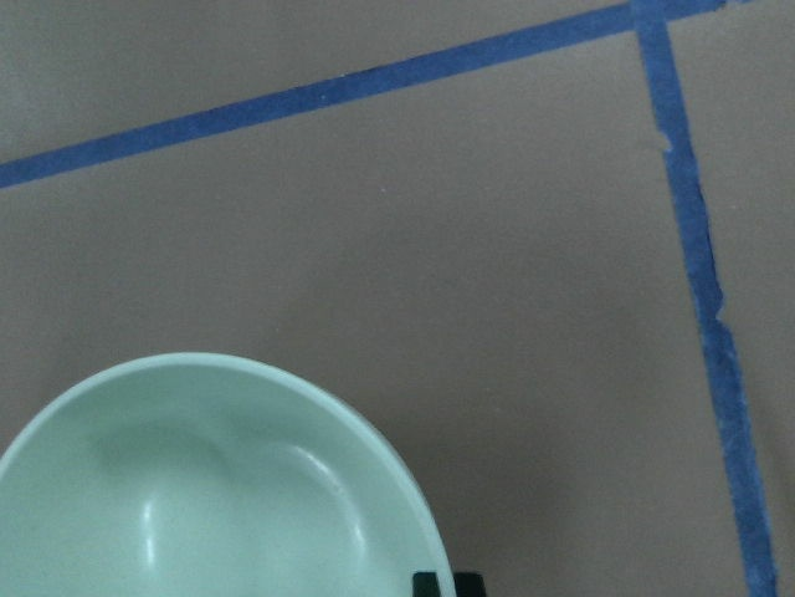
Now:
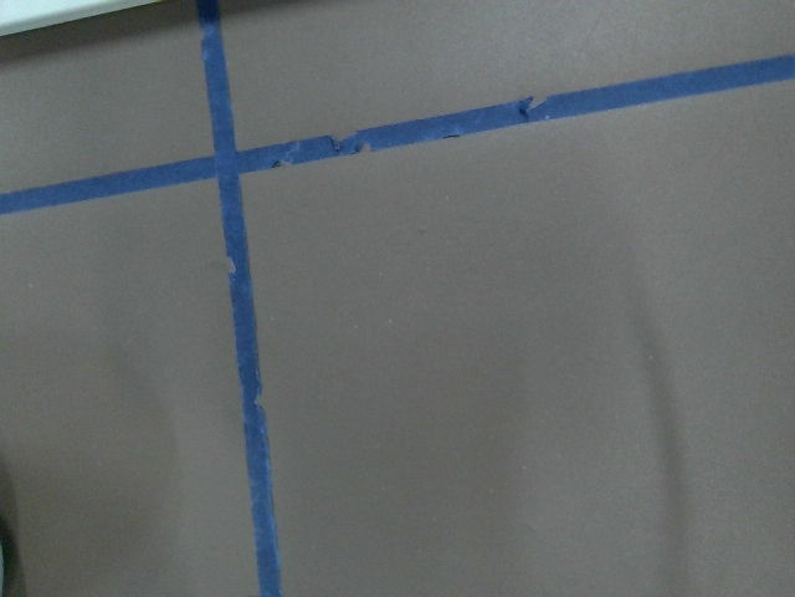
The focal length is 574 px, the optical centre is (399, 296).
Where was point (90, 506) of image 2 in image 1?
[490, 468]
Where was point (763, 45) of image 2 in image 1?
out of view
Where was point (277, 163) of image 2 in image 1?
[722, 4]
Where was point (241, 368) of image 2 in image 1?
[692, 275]
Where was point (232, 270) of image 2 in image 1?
[669, 148]
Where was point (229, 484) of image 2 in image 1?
[687, 428]
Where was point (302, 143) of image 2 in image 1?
out of view
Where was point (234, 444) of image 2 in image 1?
[690, 375]
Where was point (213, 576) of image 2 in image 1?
[673, 549]
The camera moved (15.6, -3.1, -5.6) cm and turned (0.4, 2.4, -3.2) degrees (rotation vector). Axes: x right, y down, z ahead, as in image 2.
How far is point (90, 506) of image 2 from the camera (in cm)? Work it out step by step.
Same point in image 1: (490, 468)
Lens distortion: small
Without the rotation = (490, 468) rotated by (-0.4, -2.4, 3.2) degrees = (456, 476)
Shift in x = 456 - 90 = 366 px
Pixels from centre = 456 - 399 = 57 px
Depth = (focal length * move right - pixels from centre * move ahead) / shift = (574 * 15.6 - 57 * (-5.6)) / 366 = (8954.4 - (-319.2)) / 366 = 9273.6 / 366 = 25.3 cm
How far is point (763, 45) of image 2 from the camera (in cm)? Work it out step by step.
Same point in image 1: out of view, so can't triangulate
Depth by eye ~ 22.8 cm
